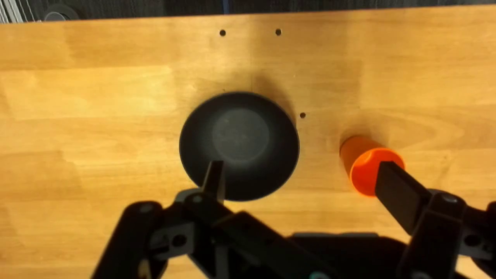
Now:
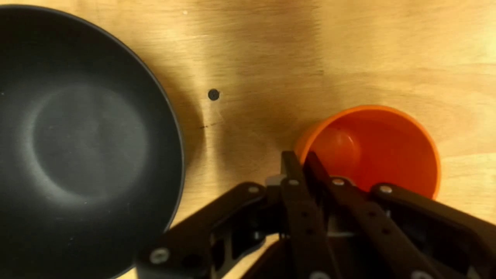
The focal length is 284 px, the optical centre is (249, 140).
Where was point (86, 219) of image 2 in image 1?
[236, 172]
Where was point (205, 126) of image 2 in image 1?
[297, 130]
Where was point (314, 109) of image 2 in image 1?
[353, 125]
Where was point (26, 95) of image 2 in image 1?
[215, 114]
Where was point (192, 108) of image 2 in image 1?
[291, 121]
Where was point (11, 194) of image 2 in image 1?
[206, 159]
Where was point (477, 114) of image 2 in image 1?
[437, 130]
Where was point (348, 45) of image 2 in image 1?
[374, 94]
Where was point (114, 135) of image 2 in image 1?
[252, 133]
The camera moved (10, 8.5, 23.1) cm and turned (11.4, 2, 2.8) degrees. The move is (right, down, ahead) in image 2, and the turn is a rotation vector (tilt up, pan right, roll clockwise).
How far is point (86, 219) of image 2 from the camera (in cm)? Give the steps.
Match in image 1: (236, 172)
Lens distortion: small
Corrected for the turn = (236, 172) rotated by (-11.4, -2, -2.8) degrees = (228, 232)
Disparity in x = 228 - 86 = 142 px
Pixels from centre = 228 - 249 = -21 px
Depth = (focal length * move right - pixels from centre * move ahead) / disparity = (284 * 10 - (-21) * 23.1) / 142 = (2840 - (-485.1)) / 142 = 3325.1 / 142 = 23.4 cm
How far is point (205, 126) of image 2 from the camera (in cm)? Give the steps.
Match in image 1: (297, 130)
Lens distortion: small
Corrected for the turn = (297, 130) rotated by (-11.4, -2, -2.8) degrees = (288, 185)
Disparity in x = 288 - 205 = 83 px
Pixels from centre = 288 - 249 = 39 px
Depth = (focal length * move right - pixels from centre * move ahead) / disparity = (284 * 10 - 39 * 23.1) / 83 = (2840 - 900.9) / 83 = 1939.1 / 83 = 23.4 cm
